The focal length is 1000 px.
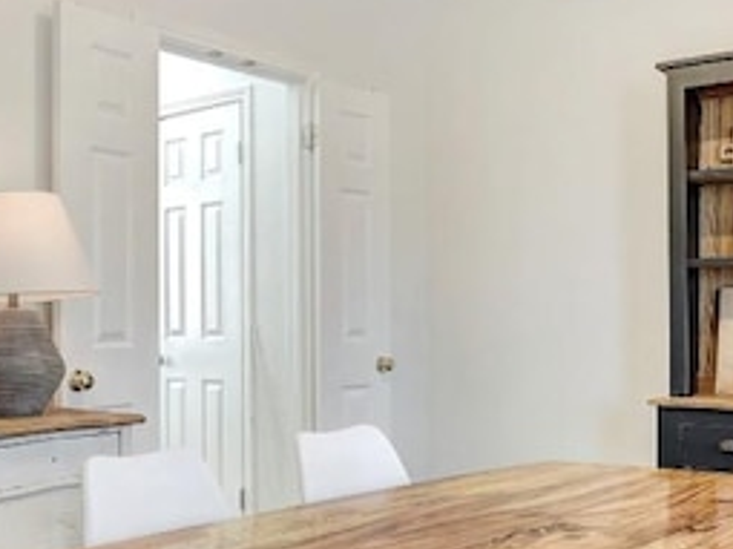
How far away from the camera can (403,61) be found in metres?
4.41

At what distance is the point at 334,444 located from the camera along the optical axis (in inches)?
87.3

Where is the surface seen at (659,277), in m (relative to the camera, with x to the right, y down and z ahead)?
(1.10, 0.02, 3.82)

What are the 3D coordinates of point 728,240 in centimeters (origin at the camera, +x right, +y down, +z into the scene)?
(128, -12, 361)

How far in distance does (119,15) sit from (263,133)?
1.05 meters

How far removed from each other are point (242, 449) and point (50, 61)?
1833 mm

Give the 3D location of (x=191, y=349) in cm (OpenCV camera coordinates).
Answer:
(-78, 33, 437)

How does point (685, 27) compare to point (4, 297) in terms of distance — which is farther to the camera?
point (685, 27)

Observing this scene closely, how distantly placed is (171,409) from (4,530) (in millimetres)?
2236

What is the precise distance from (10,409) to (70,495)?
0.26 m

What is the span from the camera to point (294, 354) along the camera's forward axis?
3.87m

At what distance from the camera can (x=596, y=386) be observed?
394cm

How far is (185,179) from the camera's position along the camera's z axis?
4474 millimetres

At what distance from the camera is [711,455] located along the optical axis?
3224mm

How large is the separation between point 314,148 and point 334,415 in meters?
1.04

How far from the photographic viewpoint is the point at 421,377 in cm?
439

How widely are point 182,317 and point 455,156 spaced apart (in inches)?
55.3

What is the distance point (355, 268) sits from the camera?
4.02 m

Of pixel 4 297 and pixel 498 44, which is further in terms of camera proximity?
pixel 498 44

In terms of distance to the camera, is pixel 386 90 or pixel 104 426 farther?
pixel 386 90

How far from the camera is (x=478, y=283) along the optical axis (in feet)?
14.0
